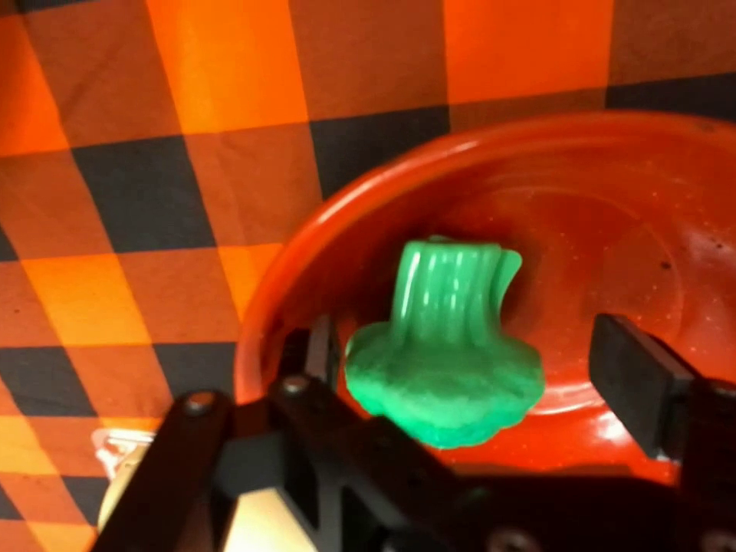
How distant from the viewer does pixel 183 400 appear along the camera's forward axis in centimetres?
11.2

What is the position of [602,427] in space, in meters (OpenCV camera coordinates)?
(0.080, 0.051, 0.192)

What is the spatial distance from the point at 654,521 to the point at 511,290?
96 mm

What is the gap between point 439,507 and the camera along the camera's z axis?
0.264 feet

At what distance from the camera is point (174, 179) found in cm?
18.0

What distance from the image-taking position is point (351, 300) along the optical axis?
0.568ft

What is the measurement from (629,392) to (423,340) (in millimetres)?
54

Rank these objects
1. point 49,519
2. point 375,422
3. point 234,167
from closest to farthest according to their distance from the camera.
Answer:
point 375,422
point 234,167
point 49,519

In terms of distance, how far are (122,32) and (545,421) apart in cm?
18.3

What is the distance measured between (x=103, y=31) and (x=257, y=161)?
0.182 ft

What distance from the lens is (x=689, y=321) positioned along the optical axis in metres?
0.170

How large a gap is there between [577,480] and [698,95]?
10.5cm

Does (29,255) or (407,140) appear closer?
(407,140)

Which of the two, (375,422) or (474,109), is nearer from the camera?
(375,422)

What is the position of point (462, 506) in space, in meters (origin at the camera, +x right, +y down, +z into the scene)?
(0.013, 0.033, 0.079)

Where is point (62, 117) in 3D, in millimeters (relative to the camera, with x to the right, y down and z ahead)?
(-96, -50, 175)

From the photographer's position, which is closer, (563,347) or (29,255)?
(563,347)

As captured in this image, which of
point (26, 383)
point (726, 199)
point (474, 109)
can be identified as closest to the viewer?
point (726, 199)

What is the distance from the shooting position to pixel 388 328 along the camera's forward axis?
16.2cm

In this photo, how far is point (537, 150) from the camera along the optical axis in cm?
10.5

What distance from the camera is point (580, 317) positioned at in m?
0.179

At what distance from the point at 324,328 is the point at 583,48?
97 mm

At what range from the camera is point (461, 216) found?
166mm
